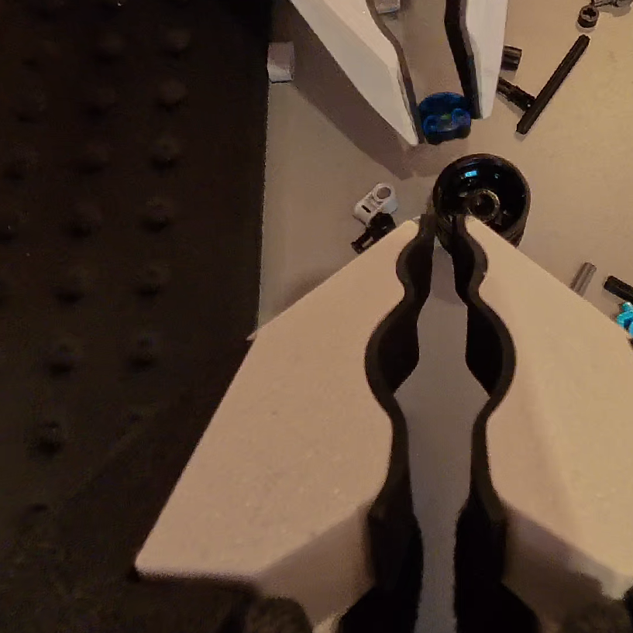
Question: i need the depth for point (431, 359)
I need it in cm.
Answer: Roughly 19.5 cm from the viewpoint.

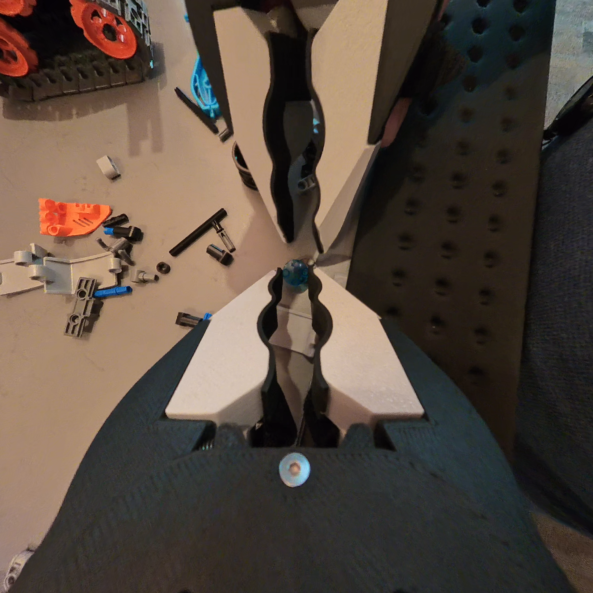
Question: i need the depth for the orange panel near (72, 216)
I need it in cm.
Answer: Roughly 17.5 cm from the viewpoint.

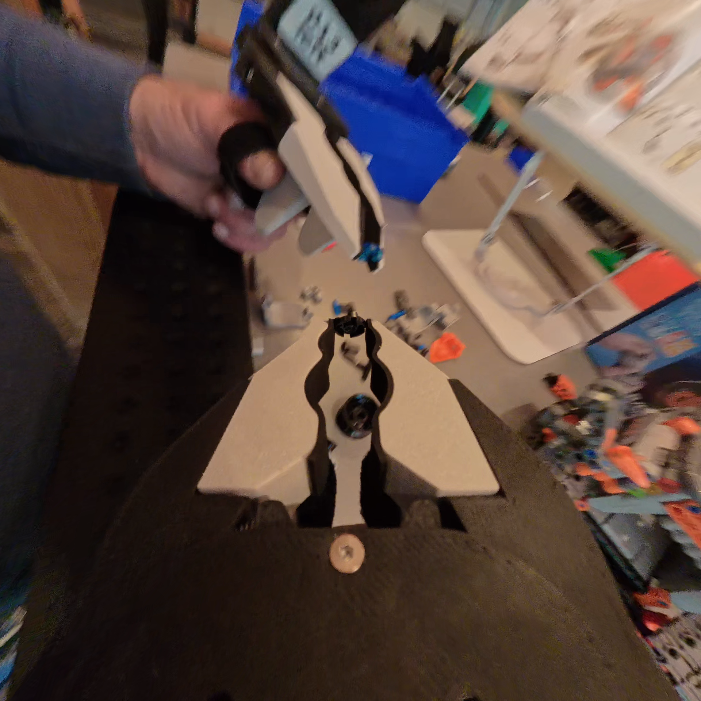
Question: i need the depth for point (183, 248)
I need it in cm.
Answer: Roughly 24.0 cm from the viewpoint.

